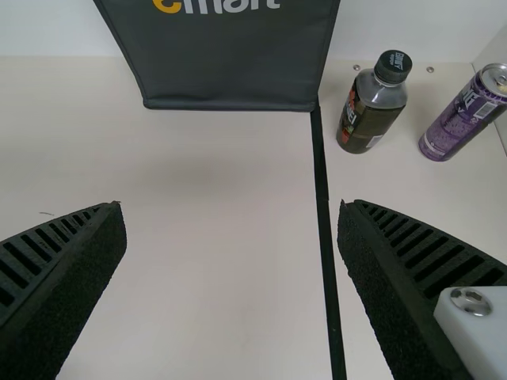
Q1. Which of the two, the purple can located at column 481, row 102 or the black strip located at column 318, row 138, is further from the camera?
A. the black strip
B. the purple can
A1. A

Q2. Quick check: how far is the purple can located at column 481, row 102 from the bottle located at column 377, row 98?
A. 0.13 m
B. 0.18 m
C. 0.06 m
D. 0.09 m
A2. A

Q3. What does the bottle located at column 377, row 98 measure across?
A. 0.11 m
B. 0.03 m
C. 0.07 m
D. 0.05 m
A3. C

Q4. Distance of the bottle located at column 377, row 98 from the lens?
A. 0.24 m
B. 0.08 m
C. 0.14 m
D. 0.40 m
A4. D

